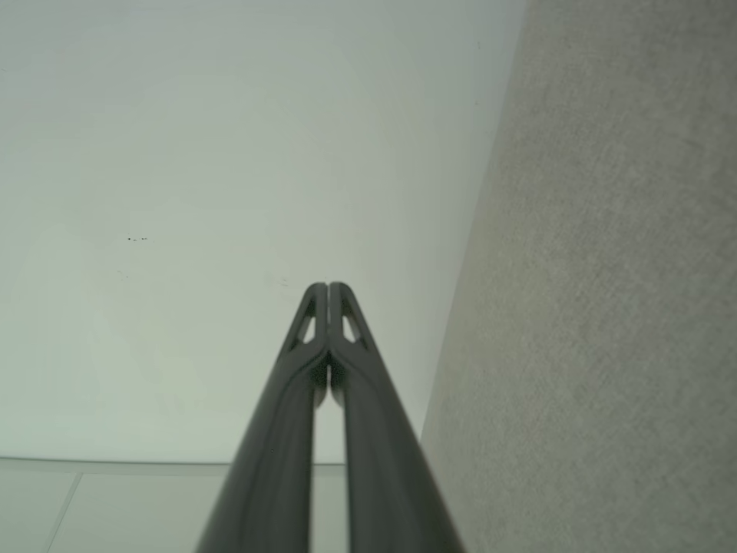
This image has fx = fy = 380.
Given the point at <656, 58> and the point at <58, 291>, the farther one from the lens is the point at <58, 291>.
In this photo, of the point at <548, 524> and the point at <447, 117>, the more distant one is the point at <447, 117>.
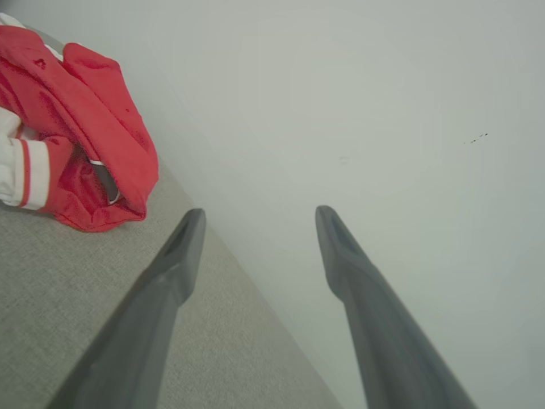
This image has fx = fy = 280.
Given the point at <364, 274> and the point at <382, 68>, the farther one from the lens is the point at <382, 68>.
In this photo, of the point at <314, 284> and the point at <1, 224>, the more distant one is the point at <314, 284>.
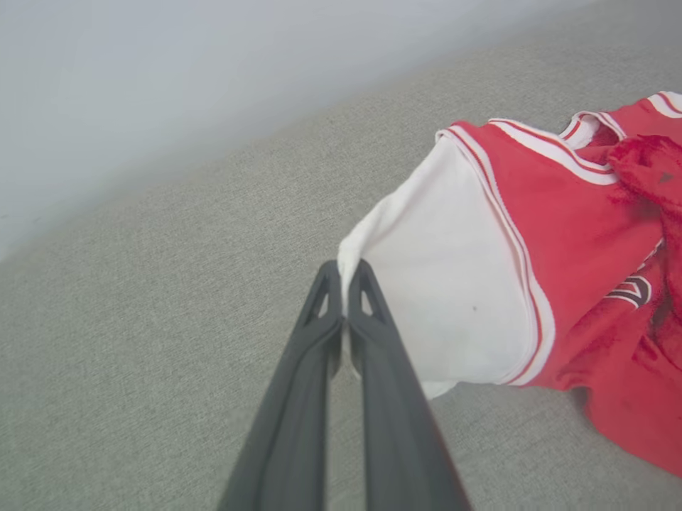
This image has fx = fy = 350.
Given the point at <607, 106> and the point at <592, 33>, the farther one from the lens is the point at <592, 33>.
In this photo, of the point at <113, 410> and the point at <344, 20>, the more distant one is the point at <344, 20>.
